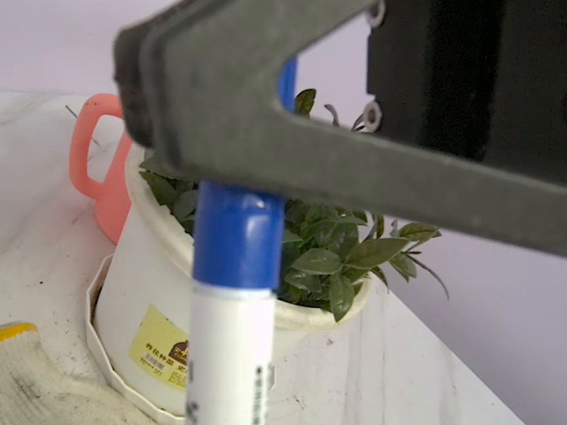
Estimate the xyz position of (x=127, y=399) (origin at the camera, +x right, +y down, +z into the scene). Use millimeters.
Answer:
(-106, 117, 277)

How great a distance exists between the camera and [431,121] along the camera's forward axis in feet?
0.335

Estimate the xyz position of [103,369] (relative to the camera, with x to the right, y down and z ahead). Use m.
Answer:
(-0.125, 0.102, 0.286)

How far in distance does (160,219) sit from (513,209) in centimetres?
17.0

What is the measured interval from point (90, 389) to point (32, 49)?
35.4 centimetres

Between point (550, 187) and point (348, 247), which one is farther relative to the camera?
point (348, 247)

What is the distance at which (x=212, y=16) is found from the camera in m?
0.053

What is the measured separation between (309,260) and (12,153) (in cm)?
33.2

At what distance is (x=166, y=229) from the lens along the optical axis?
8.34 inches

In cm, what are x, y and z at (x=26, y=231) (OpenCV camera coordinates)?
(-21.0, 1.5, 33.8)

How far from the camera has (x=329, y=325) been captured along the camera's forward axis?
9.10 inches

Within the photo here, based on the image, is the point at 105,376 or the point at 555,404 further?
the point at 555,404

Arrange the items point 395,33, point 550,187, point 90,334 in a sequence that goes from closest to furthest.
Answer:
point 550,187, point 395,33, point 90,334

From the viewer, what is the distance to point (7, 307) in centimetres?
28.2

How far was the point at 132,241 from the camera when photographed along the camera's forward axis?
253 mm

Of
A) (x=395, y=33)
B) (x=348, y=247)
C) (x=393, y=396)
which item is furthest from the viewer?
(x=393, y=396)

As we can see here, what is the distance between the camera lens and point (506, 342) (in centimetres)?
62.8

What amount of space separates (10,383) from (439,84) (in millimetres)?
265

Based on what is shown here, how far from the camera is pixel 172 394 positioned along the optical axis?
272 millimetres

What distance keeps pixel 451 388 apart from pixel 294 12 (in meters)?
0.554

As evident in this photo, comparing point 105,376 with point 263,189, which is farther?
point 105,376

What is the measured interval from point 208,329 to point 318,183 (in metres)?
0.024

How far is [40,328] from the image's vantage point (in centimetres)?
28.6
